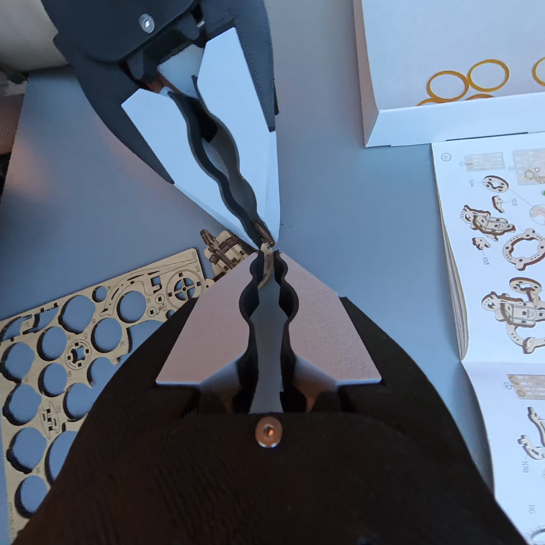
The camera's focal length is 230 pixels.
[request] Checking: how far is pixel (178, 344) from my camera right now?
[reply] I'd estimate 7.5 centimetres.
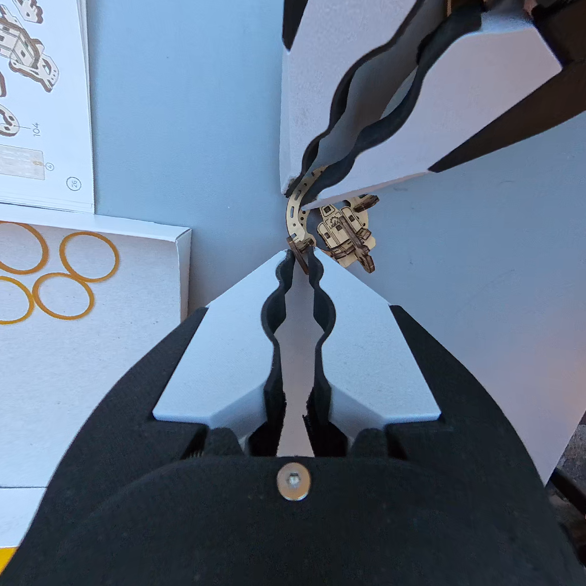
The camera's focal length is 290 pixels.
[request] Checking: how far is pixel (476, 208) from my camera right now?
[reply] I'd estimate 17.3 centimetres.
